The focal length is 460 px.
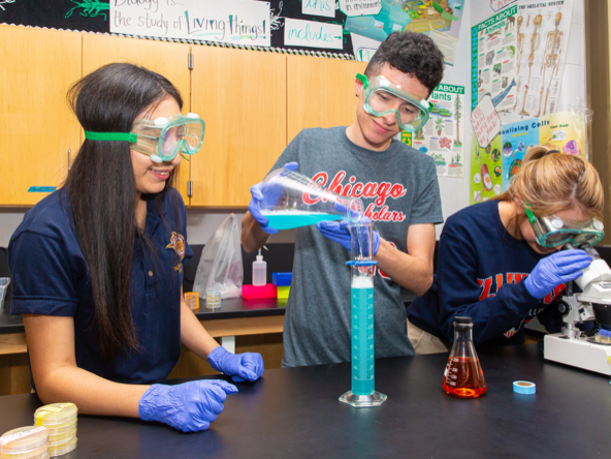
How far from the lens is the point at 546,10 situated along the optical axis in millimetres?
2683

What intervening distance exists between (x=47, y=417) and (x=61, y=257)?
1.15 feet

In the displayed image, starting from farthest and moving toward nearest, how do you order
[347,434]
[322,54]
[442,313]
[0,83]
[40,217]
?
[322,54] > [0,83] > [442,313] > [40,217] > [347,434]

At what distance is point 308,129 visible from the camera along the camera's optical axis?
1.58 metres

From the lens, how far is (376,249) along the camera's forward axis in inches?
41.7

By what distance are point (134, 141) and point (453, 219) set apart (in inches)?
38.8

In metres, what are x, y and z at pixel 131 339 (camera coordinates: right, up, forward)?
(-0.40, -0.26, 1.08)

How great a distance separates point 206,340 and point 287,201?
47cm

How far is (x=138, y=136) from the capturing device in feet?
3.58

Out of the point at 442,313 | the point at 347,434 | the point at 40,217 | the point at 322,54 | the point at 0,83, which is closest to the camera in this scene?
the point at 347,434

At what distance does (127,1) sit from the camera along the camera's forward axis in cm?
264

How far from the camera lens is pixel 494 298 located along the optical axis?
1.28 metres

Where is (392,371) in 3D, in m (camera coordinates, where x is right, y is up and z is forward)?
(0.22, -0.36, 1.16)

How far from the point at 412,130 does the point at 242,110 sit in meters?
1.38

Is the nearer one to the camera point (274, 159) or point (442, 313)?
point (442, 313)

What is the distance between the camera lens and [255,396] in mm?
1004

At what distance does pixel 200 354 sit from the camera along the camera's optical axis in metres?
1.30

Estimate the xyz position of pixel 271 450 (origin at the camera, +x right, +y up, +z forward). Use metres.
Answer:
(-0.05, -0.36, 0.76)

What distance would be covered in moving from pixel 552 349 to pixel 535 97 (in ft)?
6.67

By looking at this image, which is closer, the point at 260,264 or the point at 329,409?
the point at 329,409

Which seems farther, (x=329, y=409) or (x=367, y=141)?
(x=367, y=141)

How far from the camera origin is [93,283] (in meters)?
1.02

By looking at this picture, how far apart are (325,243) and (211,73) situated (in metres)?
1.52
